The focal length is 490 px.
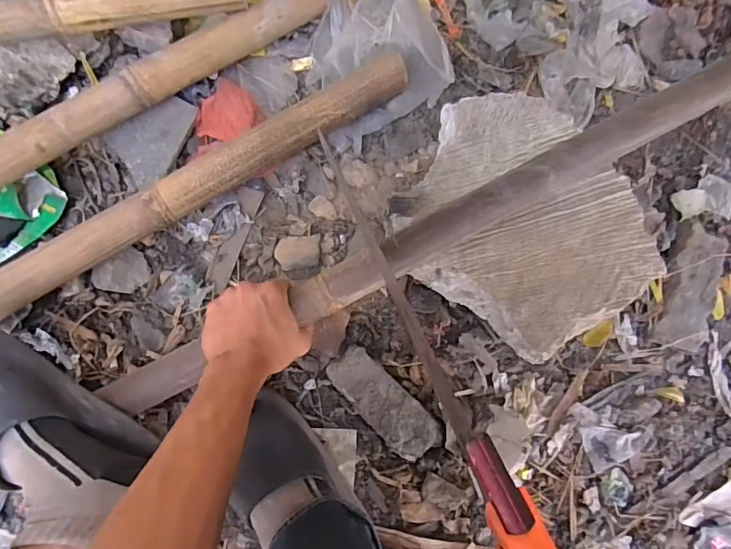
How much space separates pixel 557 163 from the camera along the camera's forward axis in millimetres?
521

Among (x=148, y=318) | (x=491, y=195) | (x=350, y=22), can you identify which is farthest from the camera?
(x=350, y=22)

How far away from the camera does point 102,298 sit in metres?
0.588

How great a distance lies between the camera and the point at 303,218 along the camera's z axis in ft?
2.062

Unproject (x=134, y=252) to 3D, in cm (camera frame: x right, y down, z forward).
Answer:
(-28.1, -2.3, 59.3)

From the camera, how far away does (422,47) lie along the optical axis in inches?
24.30

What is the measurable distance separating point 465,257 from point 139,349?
1.315 feet

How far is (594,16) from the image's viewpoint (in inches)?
26.40

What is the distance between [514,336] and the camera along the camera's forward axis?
0.545 metres

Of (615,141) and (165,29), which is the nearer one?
(615,141)

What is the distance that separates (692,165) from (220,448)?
0.676 m

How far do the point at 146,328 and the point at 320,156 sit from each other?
0.303 meters

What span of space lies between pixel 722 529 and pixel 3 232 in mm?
1002

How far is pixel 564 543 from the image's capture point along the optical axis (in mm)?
609

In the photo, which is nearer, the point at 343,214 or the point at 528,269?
the point at 528,269

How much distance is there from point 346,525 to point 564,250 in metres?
0.380

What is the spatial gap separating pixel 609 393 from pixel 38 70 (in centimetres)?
80.7

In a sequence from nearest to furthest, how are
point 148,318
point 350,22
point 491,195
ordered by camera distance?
point 491,195
point 148,318
point 350,22

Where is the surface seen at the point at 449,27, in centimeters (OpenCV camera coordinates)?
(10.7, -31.3, 67.1)

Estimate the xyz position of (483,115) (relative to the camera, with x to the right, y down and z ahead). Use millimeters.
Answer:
(133, -174, 577)

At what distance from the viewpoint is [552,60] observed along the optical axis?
0.654 meters

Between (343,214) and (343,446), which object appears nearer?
(343,446)

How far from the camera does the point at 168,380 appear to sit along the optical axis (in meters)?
0.499
